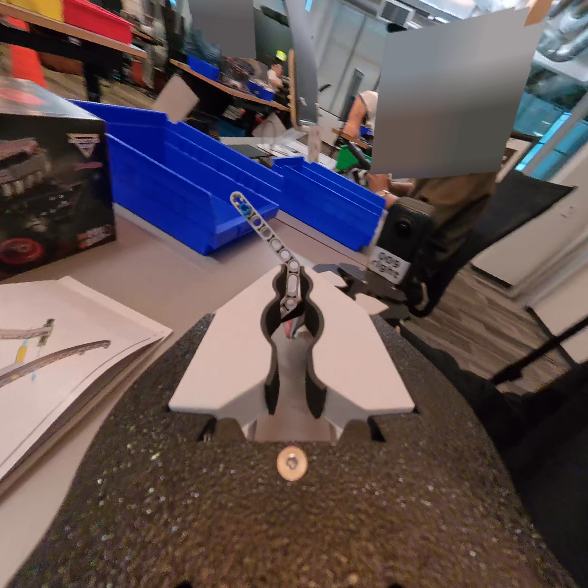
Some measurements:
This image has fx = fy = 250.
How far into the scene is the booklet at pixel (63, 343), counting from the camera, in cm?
18.5 cm
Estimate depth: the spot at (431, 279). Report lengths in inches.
42.2 in
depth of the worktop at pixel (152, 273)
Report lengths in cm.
31.1 cm
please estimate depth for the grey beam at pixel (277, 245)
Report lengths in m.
0.142 m
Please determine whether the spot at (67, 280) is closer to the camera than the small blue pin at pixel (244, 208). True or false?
false
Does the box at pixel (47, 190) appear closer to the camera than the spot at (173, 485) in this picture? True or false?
false
